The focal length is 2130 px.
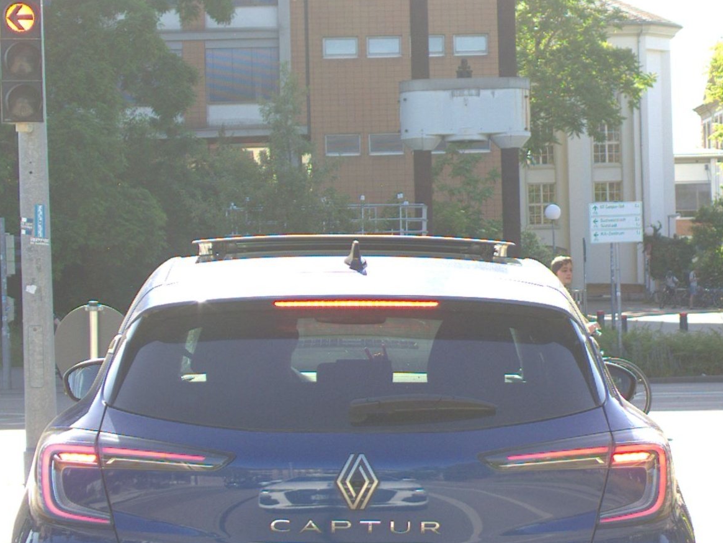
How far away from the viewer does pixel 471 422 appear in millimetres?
4907

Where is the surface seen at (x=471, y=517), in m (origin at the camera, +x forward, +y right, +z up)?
(4.89, 0.25, -0.56)

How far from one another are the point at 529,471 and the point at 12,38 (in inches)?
1906

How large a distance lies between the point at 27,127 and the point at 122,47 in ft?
11.2

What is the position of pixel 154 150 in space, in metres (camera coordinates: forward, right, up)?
(63.35, -6.15, 3.55)

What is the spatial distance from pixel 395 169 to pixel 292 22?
22.0 ft

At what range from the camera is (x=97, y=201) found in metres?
53.8

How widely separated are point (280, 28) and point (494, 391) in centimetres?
7544

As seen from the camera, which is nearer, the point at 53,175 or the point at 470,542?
the point at 470,542

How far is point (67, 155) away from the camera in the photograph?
52682 mm

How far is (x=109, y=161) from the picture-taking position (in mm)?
52857

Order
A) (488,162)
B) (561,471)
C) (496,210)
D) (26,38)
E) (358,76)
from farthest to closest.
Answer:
(358,76) > (488,162) > (496,210) > (26,38) > (561,471)

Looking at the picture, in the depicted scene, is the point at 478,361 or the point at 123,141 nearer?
the point at 478,361

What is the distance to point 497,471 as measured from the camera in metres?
4.89

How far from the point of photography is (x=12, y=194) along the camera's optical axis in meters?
53.5

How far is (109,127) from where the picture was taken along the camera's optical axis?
5289 centimetres

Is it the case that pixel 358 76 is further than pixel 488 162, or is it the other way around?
pixel 358 76

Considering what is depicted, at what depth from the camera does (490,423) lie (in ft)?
16.4

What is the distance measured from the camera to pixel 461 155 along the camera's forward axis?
67.3 m

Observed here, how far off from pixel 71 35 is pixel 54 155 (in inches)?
430

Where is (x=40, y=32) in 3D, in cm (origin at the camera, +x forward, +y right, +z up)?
(5444, -815, 602)

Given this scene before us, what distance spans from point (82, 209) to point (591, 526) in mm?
56230

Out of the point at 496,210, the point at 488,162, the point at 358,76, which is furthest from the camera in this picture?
the point at 358,76
